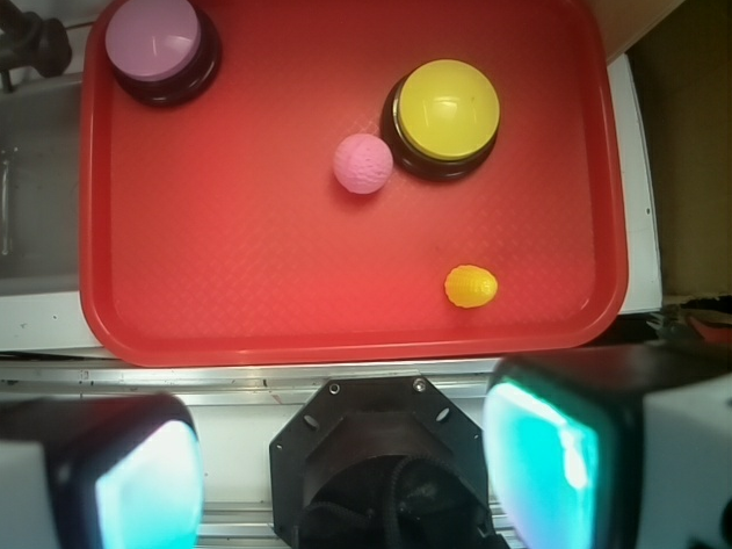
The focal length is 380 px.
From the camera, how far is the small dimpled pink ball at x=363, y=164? Close to 10.2 inches.
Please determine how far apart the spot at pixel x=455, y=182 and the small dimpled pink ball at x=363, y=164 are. About 3.1 inches, straight-line.
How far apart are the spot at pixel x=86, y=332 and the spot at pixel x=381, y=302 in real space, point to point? About 8.8 inches apart.
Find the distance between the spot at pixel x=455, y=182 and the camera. The camera is 11.6 inches from the spot at pixel x=455, y=182.
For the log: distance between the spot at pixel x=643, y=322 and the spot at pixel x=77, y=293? About 17.6 inches.
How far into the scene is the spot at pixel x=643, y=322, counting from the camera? It's 12.2 inches away.
